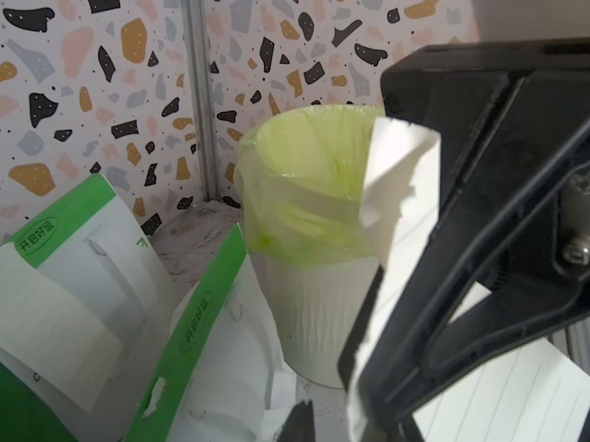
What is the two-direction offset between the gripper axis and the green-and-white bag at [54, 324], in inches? left by 9.9 inches; down by 5.7 inches
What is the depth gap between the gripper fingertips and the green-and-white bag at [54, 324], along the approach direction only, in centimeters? approximately 18.7 centimeters
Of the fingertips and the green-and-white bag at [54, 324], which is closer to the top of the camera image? the green-and-white bag at [54, 324]
